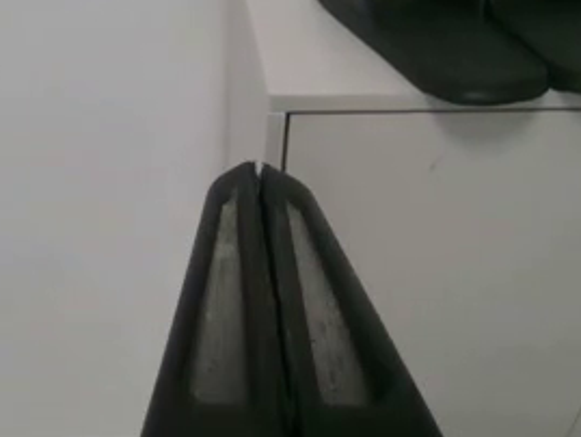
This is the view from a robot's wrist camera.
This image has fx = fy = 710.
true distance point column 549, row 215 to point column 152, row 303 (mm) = 528
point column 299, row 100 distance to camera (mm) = 380
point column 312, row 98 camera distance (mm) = 380
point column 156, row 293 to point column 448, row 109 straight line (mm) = 537
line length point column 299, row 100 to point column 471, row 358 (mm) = 272
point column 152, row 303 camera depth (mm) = 860
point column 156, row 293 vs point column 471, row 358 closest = point column 471, row 358
